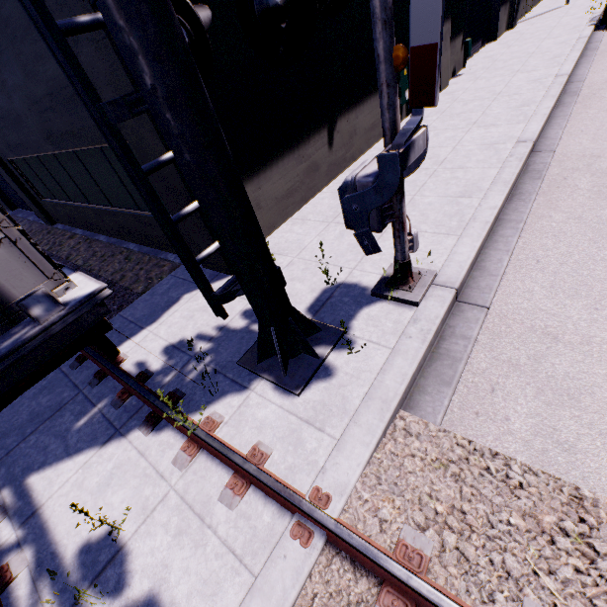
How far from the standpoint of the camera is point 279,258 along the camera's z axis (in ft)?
19.6

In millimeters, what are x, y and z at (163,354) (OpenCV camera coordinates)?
(-2129, 772, 4824)

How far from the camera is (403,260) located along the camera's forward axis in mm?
4125

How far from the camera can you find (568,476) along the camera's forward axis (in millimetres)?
2671

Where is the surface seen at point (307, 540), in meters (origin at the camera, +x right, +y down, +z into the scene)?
(0.04, 1.92, 2.58)

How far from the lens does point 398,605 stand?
2.16 meters

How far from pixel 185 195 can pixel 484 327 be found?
15.6 feet

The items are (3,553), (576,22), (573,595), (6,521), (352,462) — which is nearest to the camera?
(573,595)

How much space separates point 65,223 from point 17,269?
10470mm

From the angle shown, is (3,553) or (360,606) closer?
(360,606)

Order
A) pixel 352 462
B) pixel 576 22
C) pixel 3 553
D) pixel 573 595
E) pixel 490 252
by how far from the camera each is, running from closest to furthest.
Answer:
pixel 573 595 < pixel 352 462 < pixel 3 553 < pixel 490 252 < pixel 576 22

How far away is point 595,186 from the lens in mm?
5460

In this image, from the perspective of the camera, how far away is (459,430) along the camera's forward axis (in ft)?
10.4

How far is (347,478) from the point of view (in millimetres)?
2844

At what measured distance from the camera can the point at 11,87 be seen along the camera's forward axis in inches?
263

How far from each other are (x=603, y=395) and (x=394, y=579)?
102 inches

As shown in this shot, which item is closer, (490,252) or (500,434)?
(500,434)

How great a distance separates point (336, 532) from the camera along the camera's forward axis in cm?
245

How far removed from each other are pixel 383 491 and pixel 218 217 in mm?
2766

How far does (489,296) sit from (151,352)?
4978mm

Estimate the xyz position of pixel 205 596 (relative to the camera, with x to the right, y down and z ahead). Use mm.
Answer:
(-778, 2315, 2518)

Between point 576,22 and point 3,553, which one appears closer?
point 3,553

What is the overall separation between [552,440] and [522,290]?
6.81ft
